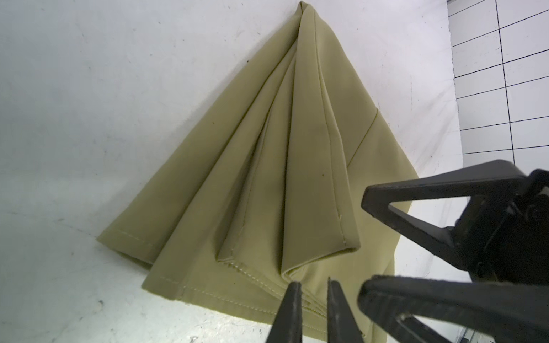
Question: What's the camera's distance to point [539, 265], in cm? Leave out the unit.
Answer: 9.5

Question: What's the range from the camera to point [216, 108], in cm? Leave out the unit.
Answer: 14.7

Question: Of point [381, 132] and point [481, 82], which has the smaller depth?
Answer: point [381, 132]

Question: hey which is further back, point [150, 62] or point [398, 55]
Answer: point [398, 55]

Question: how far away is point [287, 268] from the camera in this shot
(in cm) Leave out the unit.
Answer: 15.3

